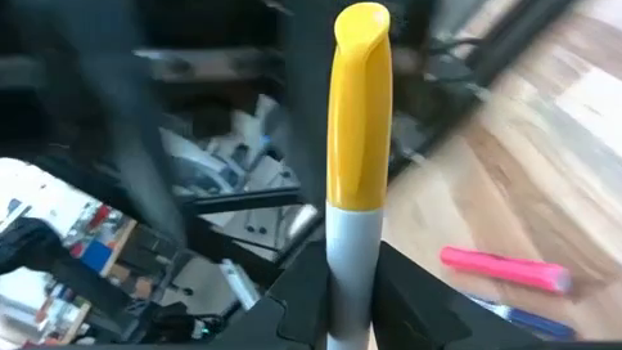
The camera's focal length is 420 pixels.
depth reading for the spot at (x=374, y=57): 2.9 inches
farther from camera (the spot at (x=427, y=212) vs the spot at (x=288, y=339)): the spot at (x=427, y=212)
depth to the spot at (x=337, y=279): 3.5 inches
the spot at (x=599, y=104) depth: 13.8 inches
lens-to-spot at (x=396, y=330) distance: 3.1 inches
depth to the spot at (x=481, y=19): 22.5 inches
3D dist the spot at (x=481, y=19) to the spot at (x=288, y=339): 24.0 inches
